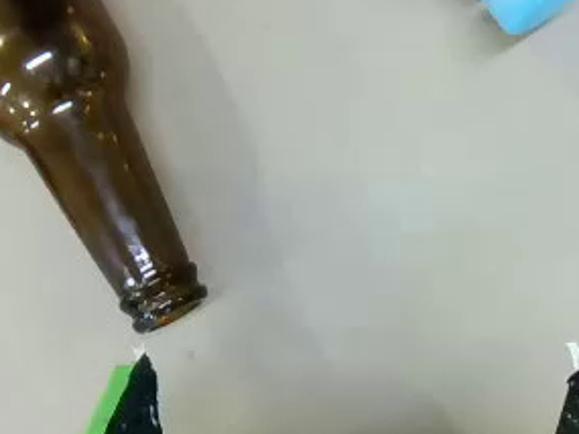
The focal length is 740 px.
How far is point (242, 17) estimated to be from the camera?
256mm

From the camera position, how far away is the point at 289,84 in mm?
251

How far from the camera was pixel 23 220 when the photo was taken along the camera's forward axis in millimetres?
265

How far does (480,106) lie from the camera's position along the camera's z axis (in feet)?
0.784

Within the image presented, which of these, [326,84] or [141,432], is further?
[326,84]

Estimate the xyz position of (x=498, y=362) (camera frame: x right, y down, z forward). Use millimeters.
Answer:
(68, 48, 231)

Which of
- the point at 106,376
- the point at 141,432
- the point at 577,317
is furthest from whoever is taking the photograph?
the point at 106,376

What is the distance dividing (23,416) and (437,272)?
0.161 metres

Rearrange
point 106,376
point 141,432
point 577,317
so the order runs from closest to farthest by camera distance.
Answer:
point 141,432 < point 577,317 < point 106,376

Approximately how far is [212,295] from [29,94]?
90mm

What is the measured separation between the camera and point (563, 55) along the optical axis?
23.6cm

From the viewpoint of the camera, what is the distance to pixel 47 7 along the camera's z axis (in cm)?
22.1

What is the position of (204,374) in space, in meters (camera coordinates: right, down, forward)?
(-0.029, 0.054, 0.248)

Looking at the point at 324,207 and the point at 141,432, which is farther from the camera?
the point at 324,207

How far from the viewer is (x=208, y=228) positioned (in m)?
0.252

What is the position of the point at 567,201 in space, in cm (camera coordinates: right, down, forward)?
(9.2, -0.5, 23.1)

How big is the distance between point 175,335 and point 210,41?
105mm

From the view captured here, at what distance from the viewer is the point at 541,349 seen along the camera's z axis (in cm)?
22.9

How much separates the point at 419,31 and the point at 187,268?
0.112 metres

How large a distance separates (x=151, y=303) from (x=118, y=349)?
0.046 m

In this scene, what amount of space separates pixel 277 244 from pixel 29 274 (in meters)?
0.095

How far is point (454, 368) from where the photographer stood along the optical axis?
0.234m
